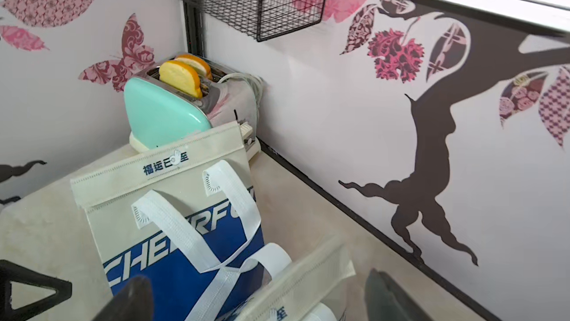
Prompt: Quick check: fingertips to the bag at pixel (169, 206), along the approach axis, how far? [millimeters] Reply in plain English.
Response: The forward offset of the bag at pixel (169, 206) from the gripper's fingertips along the gripper's pointing direction is 198 mm.

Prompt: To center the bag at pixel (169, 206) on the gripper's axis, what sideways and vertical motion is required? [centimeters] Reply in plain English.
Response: The sideways and vertical offset from the gripper's axis to the bag at pixel (169, 206) is 10.2 cm left and 14.2 cm down.

